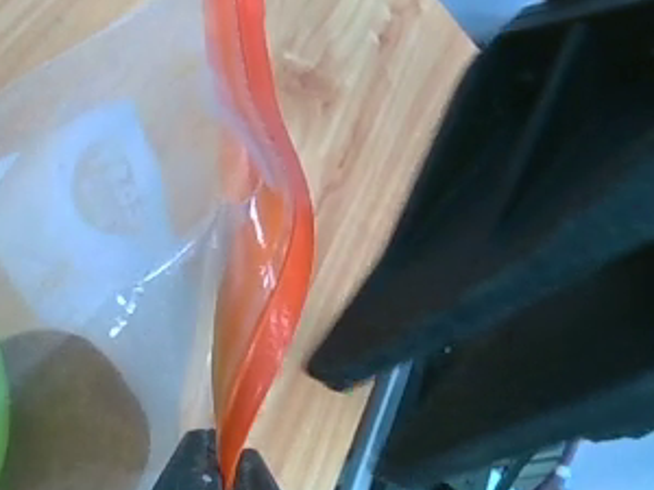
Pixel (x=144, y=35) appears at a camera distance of 15.8 inches.
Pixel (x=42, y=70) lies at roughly 14.0 inches from the camera.
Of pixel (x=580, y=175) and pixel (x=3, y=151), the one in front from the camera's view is pixel (x=580, y=175).
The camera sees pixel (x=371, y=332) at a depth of 6.1 inches.
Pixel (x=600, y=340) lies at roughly 6.4 inches from the camera.
